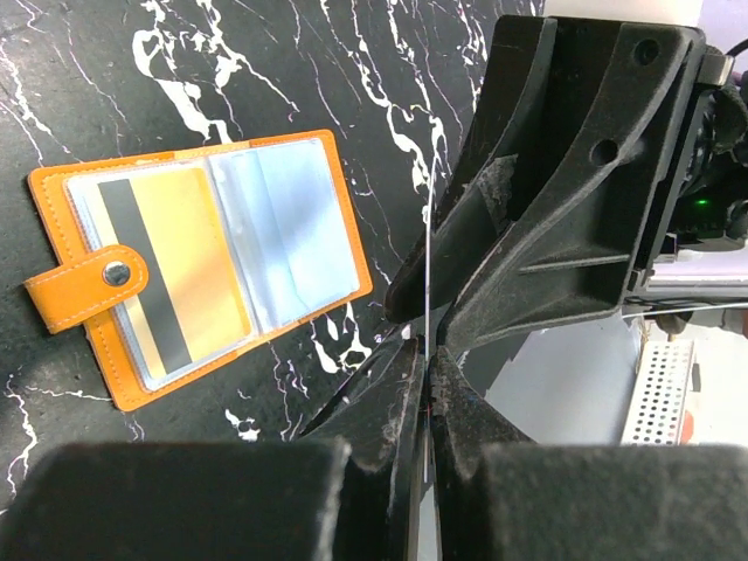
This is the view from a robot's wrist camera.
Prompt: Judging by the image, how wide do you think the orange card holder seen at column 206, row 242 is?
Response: 10 centimetres

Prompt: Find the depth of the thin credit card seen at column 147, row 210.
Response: 22 centimetres

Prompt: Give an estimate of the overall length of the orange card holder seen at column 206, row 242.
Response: 17 centimetres

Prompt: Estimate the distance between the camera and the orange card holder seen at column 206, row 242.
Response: 24 centimetres

